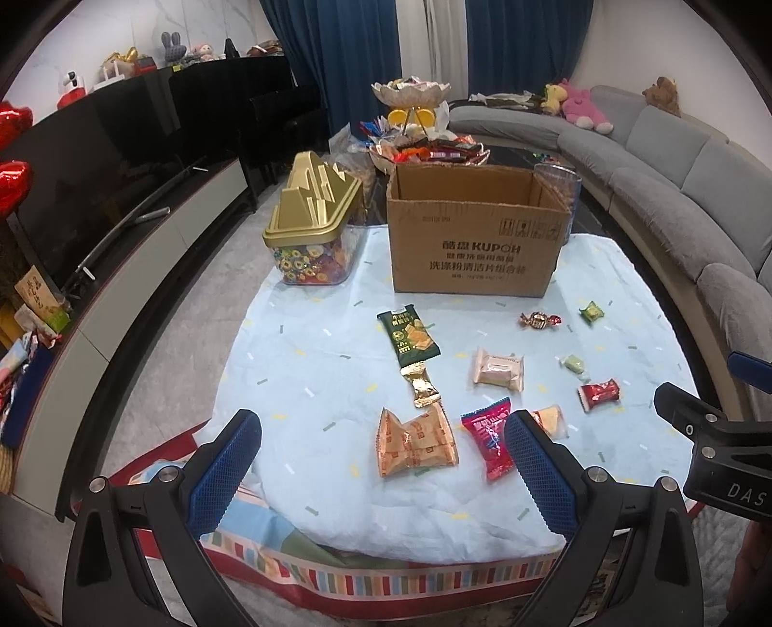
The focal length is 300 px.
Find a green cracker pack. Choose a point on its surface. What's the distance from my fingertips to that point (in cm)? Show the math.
Where the fingertips would meet: at (382, 405), depth: about 13.1 cm
Green cracker pack: at (414, 345), depth: about 36.1 cm
Ahead = object depth - fingertip depth = 36.1 - 13.1 = 23.0 cm
Right of the fingertips: about 3.9 cm
Down from the fingertips: about -1.4 cm
Straight-line distance = sqrt(ahead^2 + right^2 + down^2) = sqrt(23.0^2 + 3.9^2 + (-1.4)^2) = 23.4 cm
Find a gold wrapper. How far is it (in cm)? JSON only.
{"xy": [422, 442], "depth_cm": 25.7}
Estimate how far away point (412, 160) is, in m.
0.58
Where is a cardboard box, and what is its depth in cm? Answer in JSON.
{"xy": [467, 229], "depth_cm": 33.4}
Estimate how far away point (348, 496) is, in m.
0.26
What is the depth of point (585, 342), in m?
0.34
